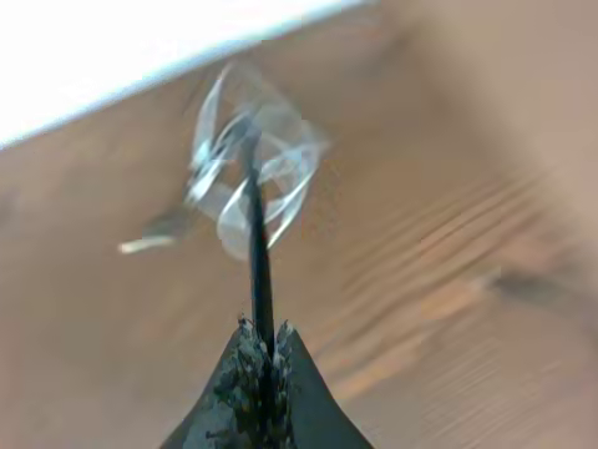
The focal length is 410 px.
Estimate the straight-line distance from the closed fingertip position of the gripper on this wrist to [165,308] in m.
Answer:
0.267

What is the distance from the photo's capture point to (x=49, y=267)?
334 millimetres

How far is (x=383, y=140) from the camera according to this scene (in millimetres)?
405

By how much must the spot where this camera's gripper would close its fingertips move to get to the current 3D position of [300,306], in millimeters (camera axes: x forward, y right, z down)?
(256, 11, 36)

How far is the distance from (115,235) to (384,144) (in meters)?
0.269

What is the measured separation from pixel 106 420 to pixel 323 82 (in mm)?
367

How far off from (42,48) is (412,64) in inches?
13.78

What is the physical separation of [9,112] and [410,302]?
394 millimetres

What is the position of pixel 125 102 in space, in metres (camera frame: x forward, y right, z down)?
(0.387, -0.174, -0.122)

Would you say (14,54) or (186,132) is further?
(186,132)

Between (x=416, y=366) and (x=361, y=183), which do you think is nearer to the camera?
(x=416, y=366)

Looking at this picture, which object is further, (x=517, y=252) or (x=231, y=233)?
(x=517, y=252)

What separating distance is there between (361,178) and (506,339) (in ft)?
0.609

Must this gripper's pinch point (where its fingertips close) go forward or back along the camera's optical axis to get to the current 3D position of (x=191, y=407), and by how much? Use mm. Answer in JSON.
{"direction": "forward", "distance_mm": 223}

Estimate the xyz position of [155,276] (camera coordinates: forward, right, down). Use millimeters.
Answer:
(343, -126, 45)

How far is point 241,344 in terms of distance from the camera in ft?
0.278

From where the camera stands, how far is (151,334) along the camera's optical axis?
1.081 feet

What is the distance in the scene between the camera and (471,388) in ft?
1.140

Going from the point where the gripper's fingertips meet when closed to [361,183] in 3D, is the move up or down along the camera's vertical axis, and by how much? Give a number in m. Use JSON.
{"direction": "up", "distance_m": 0.073}

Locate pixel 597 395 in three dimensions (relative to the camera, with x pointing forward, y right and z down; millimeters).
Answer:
(357, 244, 141)

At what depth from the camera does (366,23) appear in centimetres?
44.4

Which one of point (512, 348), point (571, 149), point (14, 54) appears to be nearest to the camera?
point (14, 54)

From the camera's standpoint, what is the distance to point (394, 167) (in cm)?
39.8

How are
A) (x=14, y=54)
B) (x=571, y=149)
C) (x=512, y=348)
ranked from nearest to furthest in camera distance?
(x=14, y=54) < (x=512, y=348) < (x=571, y=149)

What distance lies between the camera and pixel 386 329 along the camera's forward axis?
35.3cm

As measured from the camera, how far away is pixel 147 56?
366 millimetres

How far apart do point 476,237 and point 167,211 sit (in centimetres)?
28.4
